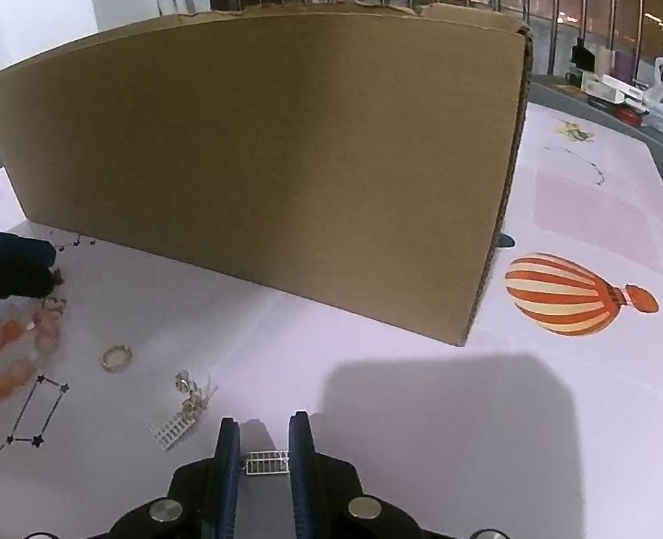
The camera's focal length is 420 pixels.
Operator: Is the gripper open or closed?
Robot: The gripper is partly open, with a small gap between its jaws.
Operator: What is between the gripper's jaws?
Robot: A small silver ladder-shaped piece
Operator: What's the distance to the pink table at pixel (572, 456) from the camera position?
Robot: approximately 119 millimetres
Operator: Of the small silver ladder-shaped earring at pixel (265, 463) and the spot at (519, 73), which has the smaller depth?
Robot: the spot at (519, 73)
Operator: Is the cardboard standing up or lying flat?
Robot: The cardboard is standing upright on the table.
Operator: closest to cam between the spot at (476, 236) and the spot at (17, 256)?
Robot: the spot at (476, 236)
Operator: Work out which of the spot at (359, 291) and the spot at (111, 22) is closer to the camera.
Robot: the spot at (359, 291)
